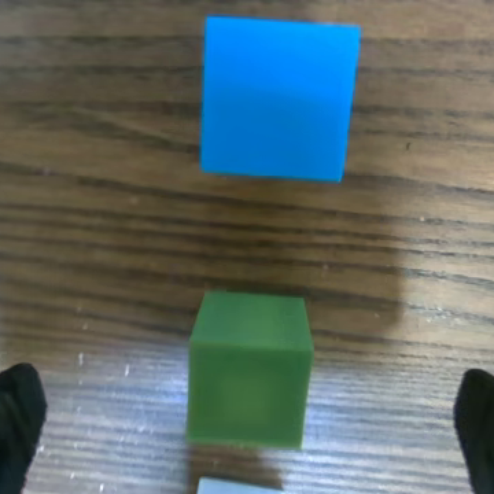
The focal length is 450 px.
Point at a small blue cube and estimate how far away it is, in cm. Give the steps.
Position in the image: (280, 63)
Endpoints: (204, 94), (350, 104)
Apparent span = √((350 − 204)² + (104 − 94)²) = 146 px
True span ≈ 2.5 cm
Distance = focal length × true span ÷ apparent span = 450 × 2.5 ÷ 146 = 7.7 cm
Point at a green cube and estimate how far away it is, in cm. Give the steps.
Position in the image: (250, 338)
Endpoints: (244, 444), (255, 295)
Apparent span = √((255 − 244)² + (444 − 295)²) = 149 px
True span ≈ 3.4 cm
Distance = focal length × true span ÷ apparent span = 450 × 3.4 ÷ 149 = 10.3 cm
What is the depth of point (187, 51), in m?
0.099
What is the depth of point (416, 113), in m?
0.102
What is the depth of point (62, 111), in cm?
10.4
